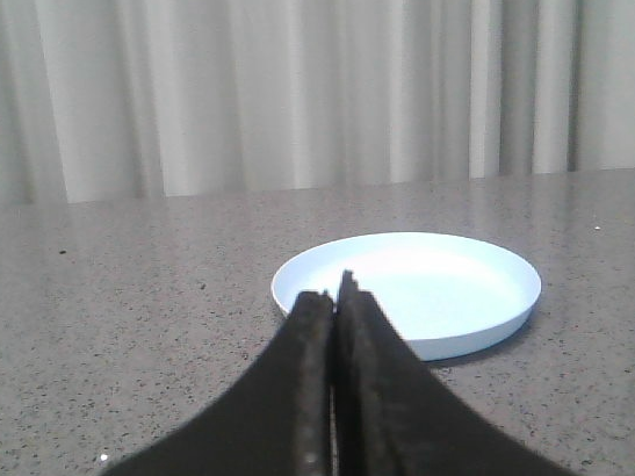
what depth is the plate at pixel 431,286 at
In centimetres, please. Estimated at 43.2 centimetres.
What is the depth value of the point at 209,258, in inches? 20.8 inches from the camera.
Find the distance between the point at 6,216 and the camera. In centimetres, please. The depth is 71.8 centimetres.
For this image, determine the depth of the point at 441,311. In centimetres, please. It's 39.2 centimetres away.
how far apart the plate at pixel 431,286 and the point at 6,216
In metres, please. Around 0.551 metres.
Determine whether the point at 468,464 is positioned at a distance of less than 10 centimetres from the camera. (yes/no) yes
